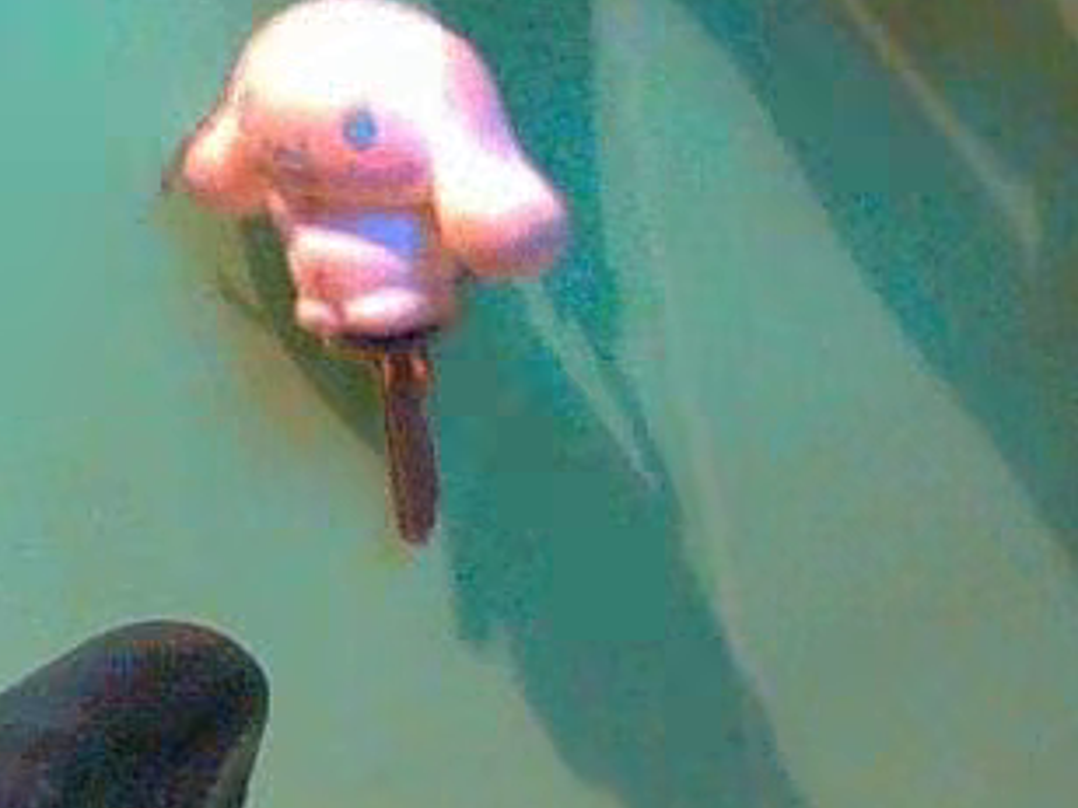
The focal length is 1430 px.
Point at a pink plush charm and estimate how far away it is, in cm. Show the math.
Pixel: (362, 131)
Edge pixels: (248, 45), (473, 276)
Size in the image = sqrt((473 - 248)^2 + (276 - 45)^2) = 322 px
Physical size: about 3.7 cm
Distance from the camera = focal length * physical size / size in the image = 1430 * 3.7 / 322 = 16.4 cm
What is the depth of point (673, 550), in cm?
23.6
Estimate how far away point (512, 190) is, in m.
0.162
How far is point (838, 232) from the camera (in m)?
0.219
